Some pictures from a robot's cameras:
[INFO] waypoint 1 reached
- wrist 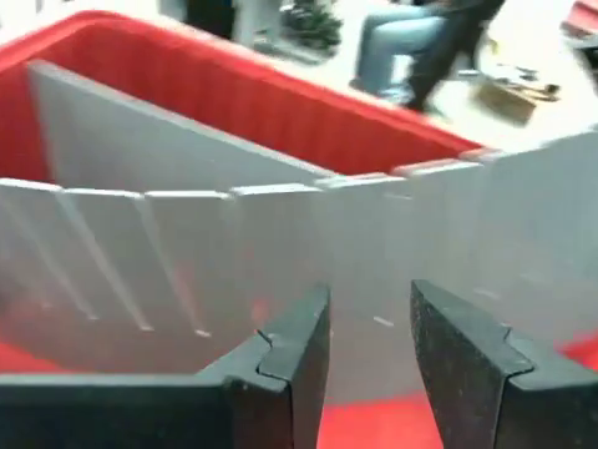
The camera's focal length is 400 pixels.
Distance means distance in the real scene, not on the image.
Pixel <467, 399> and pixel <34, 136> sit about 428 millimeters from each other.
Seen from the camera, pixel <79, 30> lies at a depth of 400 millimeters.
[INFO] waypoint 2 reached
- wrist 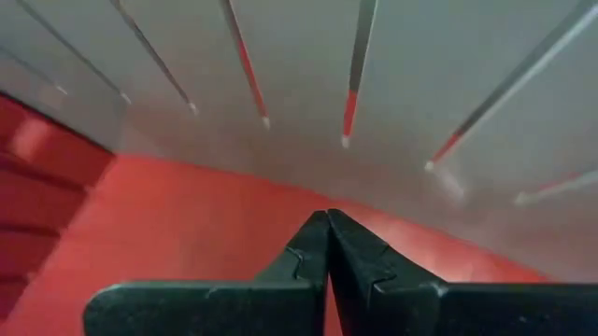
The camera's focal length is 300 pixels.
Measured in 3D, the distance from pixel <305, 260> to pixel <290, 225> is 159 millimeters.
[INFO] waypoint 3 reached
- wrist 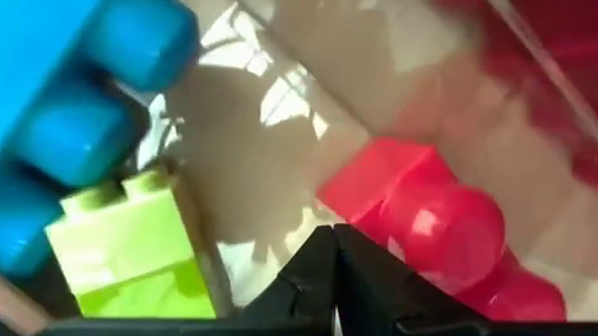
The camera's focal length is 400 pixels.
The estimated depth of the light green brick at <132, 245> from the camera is 101 millimeters.
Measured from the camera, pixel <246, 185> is 139 millimeters away.
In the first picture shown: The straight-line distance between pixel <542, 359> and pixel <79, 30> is 467 millimeters.
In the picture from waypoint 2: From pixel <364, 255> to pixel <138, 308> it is 48 millimeters.
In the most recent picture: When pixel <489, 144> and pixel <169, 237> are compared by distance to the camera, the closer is pixel <169, 237>.
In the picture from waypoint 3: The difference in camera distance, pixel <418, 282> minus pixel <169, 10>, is -24 millimeters.
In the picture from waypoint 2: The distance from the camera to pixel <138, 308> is 34 millimeters.
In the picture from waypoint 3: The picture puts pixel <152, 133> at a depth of 129 millimeters.
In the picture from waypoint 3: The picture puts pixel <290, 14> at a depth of 133 millimeters.
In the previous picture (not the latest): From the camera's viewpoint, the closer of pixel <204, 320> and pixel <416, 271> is pixel <204, 320>.
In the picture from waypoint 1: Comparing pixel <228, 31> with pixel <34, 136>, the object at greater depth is pixel <228, 31>.
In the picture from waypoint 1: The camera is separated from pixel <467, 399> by 68 millimeters.
